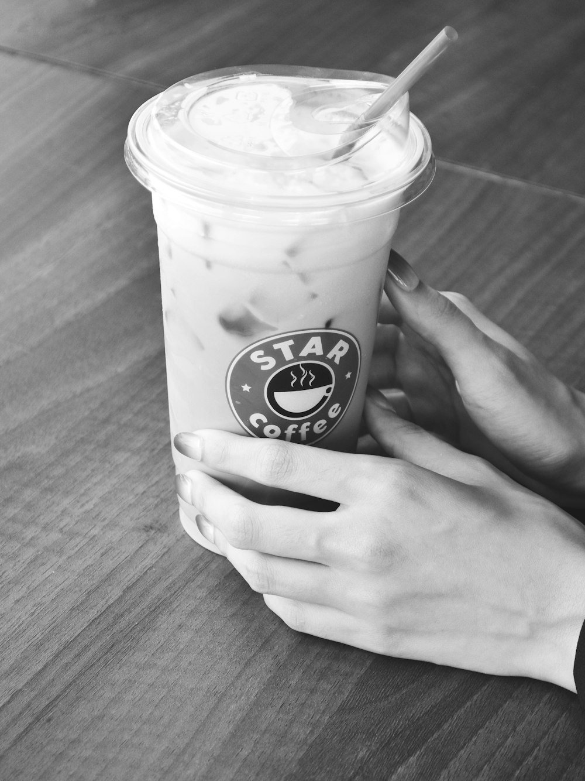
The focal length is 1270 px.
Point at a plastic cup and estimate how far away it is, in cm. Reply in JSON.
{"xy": [274, 250], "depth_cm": 40.1}
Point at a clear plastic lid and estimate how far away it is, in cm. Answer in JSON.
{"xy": [278, 140], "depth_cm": 41.5}
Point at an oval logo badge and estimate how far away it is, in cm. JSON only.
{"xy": [294, 384], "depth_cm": 43.3}
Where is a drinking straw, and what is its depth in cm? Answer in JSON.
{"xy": [399, 88], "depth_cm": 40.1}
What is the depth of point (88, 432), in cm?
50.6
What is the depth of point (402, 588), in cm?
42.4
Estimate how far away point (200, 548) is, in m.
0.468
